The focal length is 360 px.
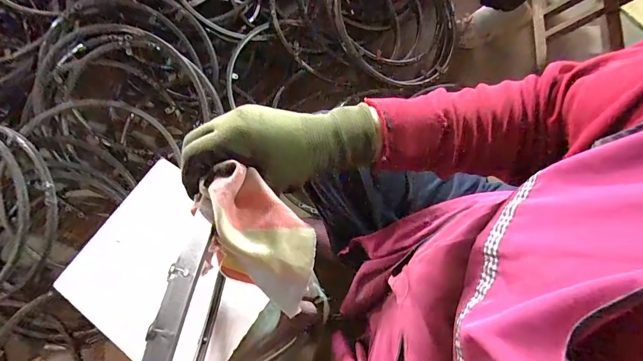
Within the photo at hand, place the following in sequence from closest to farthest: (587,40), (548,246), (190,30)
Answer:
1. (548,246)
2. (190,30)
3. (587,40)

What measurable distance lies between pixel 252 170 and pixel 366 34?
3.314 feet

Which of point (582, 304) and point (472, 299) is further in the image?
point (472, 299)

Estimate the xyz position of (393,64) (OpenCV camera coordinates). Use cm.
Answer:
(20.2, -32.6, 100.0)

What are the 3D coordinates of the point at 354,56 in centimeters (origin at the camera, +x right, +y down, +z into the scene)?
(8.8, -33.7, 96.4)

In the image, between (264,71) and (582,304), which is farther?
(264,71)

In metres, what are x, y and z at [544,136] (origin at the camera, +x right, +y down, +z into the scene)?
(0.184, -0.036, 0.295)

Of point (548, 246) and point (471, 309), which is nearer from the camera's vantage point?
point (548, 246)

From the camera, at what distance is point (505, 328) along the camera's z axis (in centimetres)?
20.8

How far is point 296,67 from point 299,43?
6.6 cm

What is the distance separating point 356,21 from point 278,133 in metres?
0.946

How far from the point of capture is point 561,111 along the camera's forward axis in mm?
280

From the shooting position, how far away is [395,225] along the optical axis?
0.477m

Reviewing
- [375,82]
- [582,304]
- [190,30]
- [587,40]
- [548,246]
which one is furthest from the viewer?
[587,40]

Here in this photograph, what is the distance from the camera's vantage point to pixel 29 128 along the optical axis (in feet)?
2.729

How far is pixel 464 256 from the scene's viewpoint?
0.327 meters

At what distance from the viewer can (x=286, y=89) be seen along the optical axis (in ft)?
3.381

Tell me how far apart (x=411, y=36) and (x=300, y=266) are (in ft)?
3.608

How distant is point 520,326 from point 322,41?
91.7cm

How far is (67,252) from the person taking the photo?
0.958 m

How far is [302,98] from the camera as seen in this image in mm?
1049

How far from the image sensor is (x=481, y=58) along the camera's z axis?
111.7cm

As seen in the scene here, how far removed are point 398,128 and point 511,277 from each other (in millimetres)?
135
